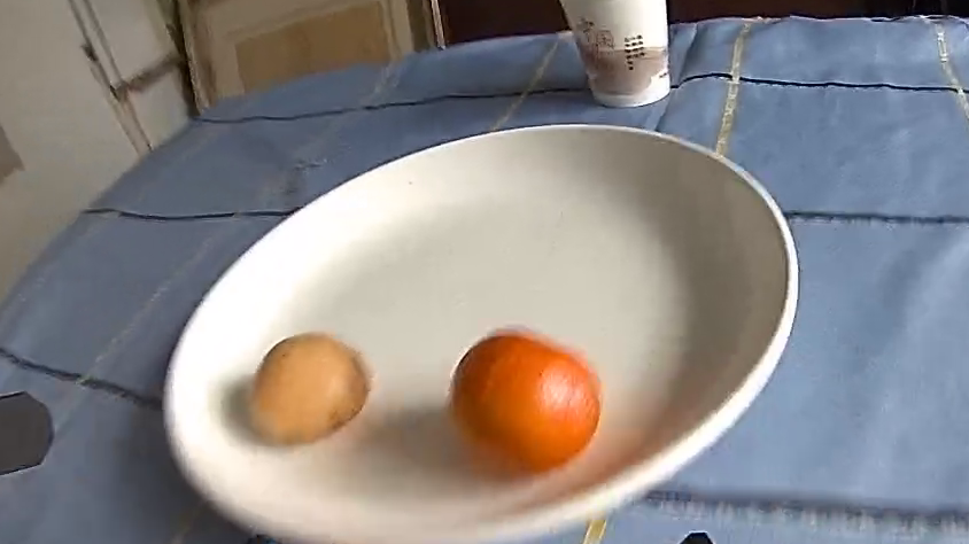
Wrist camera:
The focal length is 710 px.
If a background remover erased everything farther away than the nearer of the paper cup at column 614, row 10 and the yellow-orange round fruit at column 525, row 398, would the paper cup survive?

No.

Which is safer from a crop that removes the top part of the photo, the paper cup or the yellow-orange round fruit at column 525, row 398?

The yellow-orange round fruit.

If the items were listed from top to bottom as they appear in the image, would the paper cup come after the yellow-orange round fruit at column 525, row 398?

No.

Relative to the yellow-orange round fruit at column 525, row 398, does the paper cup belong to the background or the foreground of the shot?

The background.

